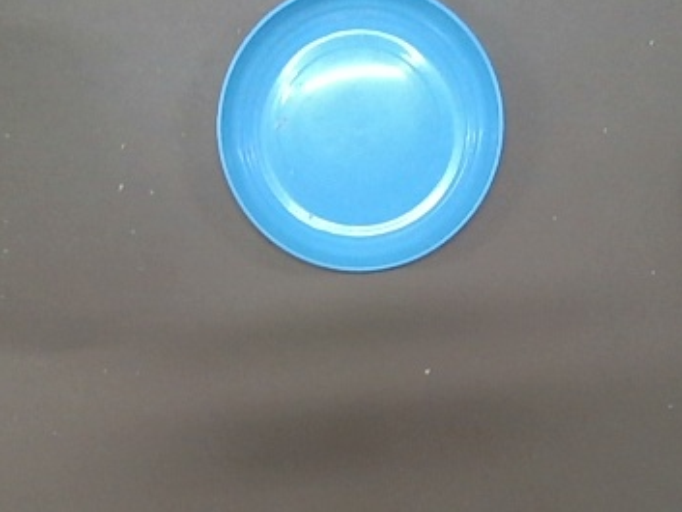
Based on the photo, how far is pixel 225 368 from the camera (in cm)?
57.6

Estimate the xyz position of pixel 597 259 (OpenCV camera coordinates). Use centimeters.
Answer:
(19.1, 0.4, 56.7)

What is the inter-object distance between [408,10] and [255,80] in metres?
0.115

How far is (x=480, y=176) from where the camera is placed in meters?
0.539

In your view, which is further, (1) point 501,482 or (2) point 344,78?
(1) point 501,482

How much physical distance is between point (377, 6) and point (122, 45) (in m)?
0.183

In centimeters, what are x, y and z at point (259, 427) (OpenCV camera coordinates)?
(-6.4, 13.6, 58.4)

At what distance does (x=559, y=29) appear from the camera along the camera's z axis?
0.543 meters

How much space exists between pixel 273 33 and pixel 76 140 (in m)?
0.164

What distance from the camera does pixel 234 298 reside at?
1.864 feet

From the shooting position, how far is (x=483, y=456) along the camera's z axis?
58.9 centimetres

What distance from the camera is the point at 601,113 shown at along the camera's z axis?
0.551 meters

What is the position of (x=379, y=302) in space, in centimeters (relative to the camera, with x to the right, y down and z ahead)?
(2.9, 3.6, 57.0)

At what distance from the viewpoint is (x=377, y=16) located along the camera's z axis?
528mm

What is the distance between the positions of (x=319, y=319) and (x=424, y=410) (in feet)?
0.359

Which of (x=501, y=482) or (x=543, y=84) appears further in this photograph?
(x=501, y=482)

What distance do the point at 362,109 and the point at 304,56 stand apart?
54 millimetres

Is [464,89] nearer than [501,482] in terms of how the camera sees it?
Yes

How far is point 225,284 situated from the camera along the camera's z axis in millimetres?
566

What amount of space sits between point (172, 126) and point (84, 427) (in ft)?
0.812

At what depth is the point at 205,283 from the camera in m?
0.566
